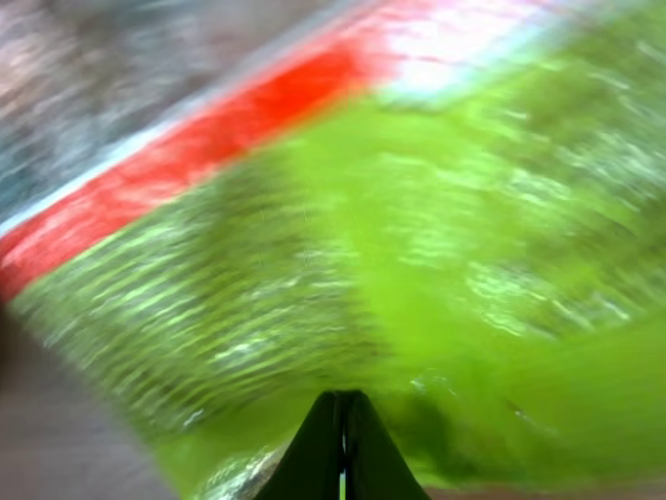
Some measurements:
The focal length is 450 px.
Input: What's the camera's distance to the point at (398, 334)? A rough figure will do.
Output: 10 cm
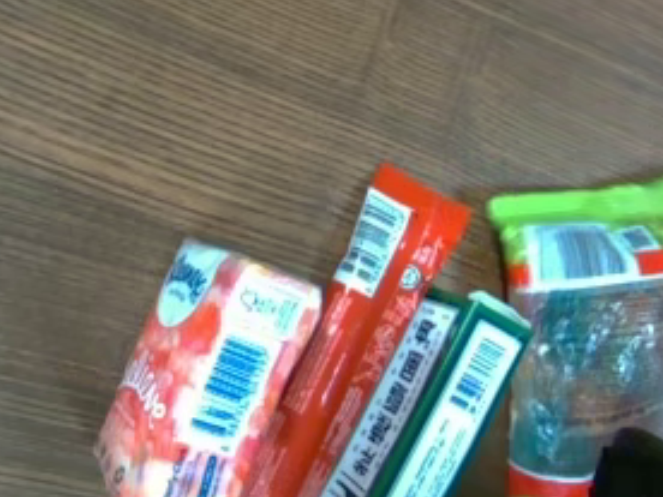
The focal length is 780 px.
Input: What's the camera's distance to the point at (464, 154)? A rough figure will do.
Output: 27 cm
